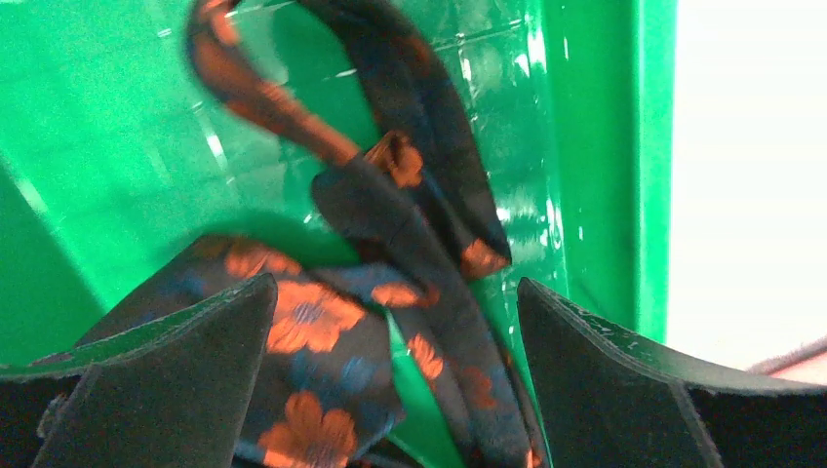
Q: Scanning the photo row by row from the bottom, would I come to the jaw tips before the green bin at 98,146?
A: Yes.
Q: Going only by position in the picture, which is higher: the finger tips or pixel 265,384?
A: In the picture, the finger tips appear higher than pixel 265,384.
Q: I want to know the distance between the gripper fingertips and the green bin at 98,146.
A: The gap is 137 mm.
